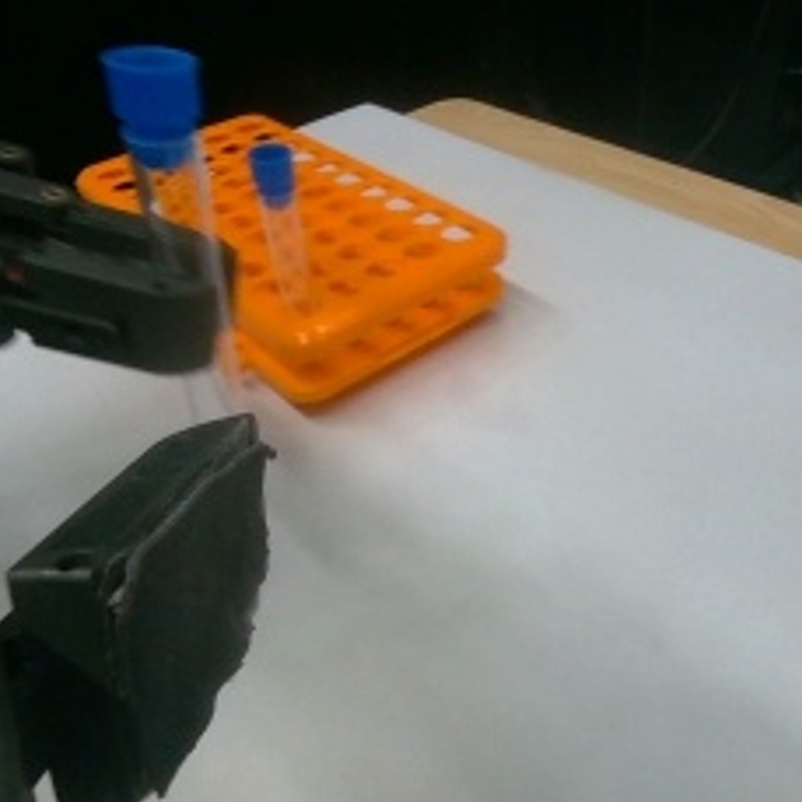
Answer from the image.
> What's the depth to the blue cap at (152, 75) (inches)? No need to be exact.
6in
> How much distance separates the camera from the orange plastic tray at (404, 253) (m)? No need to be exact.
0.35m
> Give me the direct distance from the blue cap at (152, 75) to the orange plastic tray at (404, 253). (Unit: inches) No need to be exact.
8in
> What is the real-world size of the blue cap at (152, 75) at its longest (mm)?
24mm
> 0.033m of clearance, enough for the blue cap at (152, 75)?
yes
